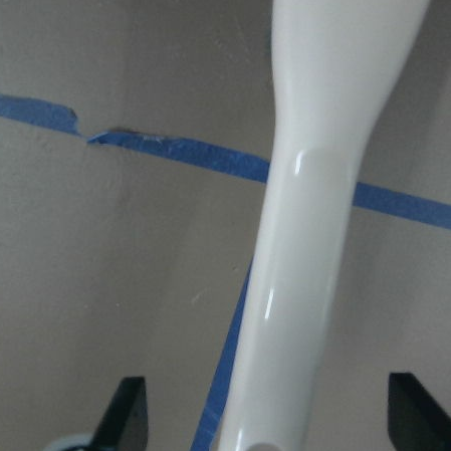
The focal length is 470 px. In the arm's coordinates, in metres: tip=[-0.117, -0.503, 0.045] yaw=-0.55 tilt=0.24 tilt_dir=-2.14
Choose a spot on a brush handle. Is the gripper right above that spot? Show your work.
Brush handle: at (343, 33)
Spot straight below the gripper: (264, 391)
Offset right in the image ≈ 0.018 m
Offset up in the image ≈ 0.113 m
Image right, in the arm's axes = (cos(yaw), sin(yaw)) = (cos(-0.55), sin(-0.55)) = (0.853, -0.523)
Image up, in the arm's axes = (-sin(yaw), cos(yaw)) = (0.523, 0.853)
Move = offset right × image right + offset up × image up = 0.018 × (0.853, -0.523) + 0.113 × (0.523, 0.853) = (0.074, 0.087) m
Goal = tip + move = (-0.117, -0.503) + (0.074, 0.087) = (-0.043, -0.416) m
Length of the move = √(0.074² + 0.087²) = 0.114 m
Lined up (within 0.02 m)? 0.114 ≥ 0.02, so no
